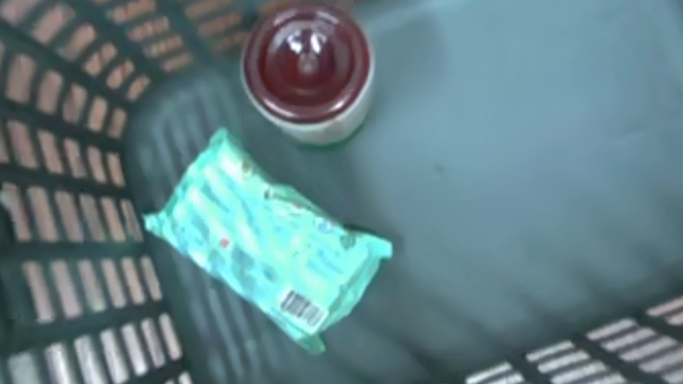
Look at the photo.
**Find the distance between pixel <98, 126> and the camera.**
37.4 cm.

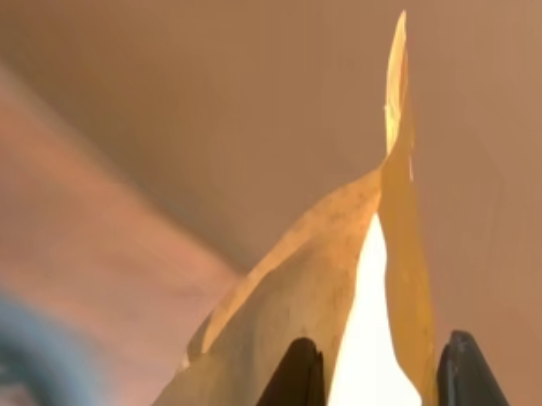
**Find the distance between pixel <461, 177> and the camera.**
58.1 cm.

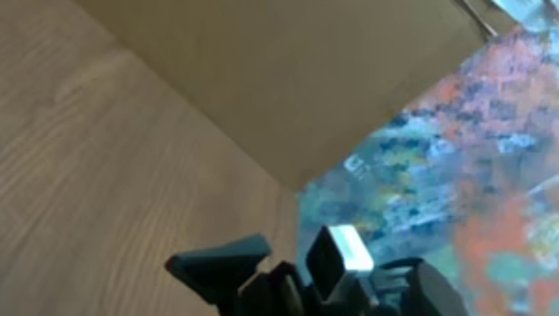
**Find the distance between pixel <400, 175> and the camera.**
110.4 cm.

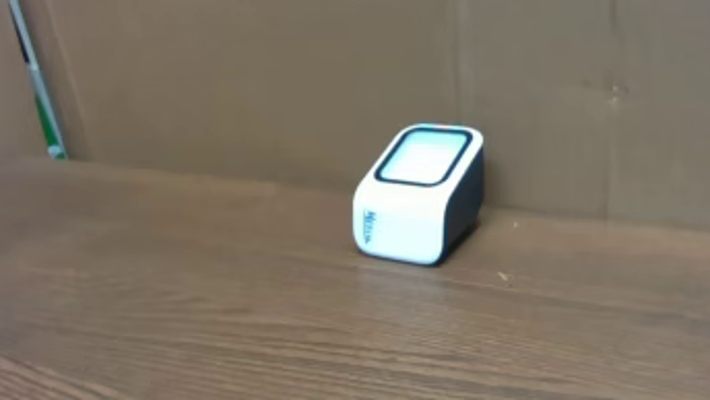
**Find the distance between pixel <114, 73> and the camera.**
94.8 cm.

